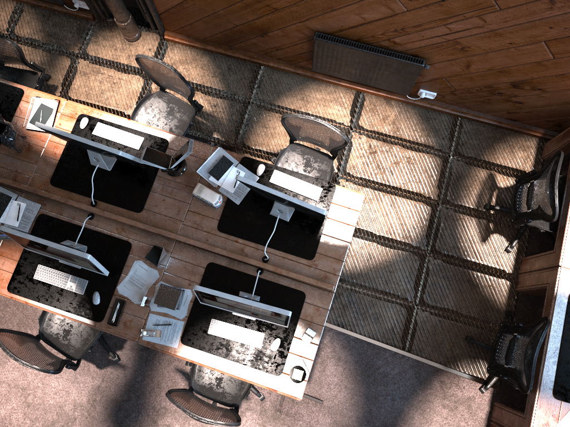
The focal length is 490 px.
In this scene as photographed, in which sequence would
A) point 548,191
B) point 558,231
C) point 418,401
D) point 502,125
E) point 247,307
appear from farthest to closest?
point 502,125 → point 418,401 → point 558,231 → point 548,191 → point 247,307

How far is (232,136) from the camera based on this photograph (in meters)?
5.05

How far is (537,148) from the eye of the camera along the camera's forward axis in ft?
16.4

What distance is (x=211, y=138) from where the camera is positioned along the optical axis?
16.6ft

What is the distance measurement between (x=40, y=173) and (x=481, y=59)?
152 inches

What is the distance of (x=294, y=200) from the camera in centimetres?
357

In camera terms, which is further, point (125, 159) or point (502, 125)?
point (502, 125)

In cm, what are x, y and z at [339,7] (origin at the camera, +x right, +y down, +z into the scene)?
(44, -168, 402)

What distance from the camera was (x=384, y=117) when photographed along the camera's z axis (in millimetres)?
5083

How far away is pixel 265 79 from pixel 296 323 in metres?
2.63

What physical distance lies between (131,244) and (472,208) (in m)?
3.24

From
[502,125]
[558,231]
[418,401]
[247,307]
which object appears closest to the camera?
[247,307]

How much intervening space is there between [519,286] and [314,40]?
9.74 feet

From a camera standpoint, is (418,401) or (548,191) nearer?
(548,191)

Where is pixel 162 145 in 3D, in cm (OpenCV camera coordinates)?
(-106, -59, 425)

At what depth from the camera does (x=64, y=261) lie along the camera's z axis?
3946mm

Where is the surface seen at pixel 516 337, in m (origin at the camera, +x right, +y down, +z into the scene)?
(1.87, 1.01, 3.99)

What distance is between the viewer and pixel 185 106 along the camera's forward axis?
4.64m

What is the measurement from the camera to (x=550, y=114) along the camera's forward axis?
183 inches

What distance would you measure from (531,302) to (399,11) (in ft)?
9.61

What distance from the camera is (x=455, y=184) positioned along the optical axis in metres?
4.93

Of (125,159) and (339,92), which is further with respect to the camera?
(339,92)

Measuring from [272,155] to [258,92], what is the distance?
72cm
